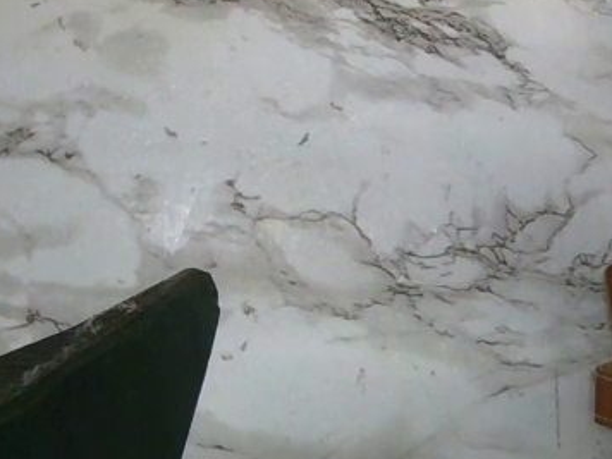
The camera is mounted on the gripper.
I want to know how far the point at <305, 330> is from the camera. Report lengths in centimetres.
The camera is 31.5 centimetres from the point at <305, 330>.
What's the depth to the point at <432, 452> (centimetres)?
I'd say 30.4 centimetres.
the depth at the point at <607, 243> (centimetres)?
I'd estimate 30.8 centimetres.
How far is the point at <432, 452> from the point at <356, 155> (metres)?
~0.128 metres
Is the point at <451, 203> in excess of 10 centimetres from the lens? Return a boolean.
True
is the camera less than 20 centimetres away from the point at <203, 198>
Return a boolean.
False
